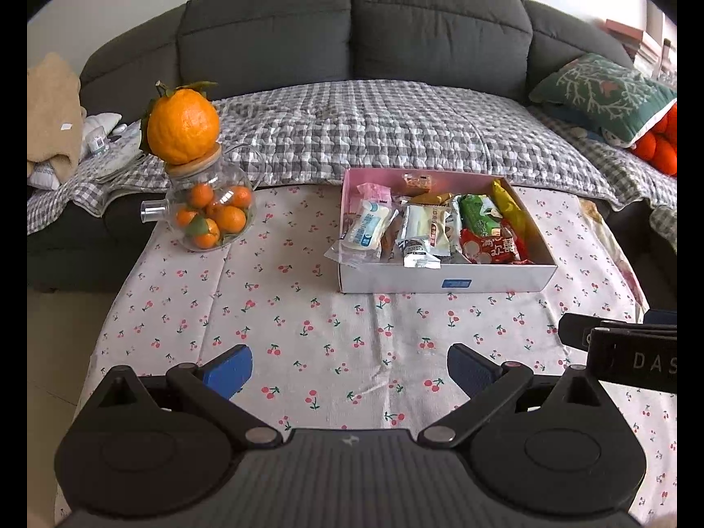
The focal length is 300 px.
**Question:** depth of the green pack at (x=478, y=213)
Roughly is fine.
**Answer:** Roughly 34 centimetres from the viewpoint.

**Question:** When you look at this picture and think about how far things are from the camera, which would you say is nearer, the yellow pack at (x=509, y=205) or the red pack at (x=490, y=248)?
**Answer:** It's the red pack.

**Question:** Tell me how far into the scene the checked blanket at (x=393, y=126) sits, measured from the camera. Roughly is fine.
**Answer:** I'd estimate 46 centimetres.

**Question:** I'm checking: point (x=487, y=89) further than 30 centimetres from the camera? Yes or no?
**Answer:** Yes

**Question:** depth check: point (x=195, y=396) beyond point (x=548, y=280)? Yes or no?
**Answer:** No

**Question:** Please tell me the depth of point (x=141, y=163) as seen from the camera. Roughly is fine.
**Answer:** The camera is 48 centimetres from point (x=141, y=163).

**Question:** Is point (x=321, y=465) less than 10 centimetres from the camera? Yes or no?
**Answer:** Yes

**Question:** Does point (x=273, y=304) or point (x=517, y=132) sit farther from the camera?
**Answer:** My answer is point (x=517, y=132).

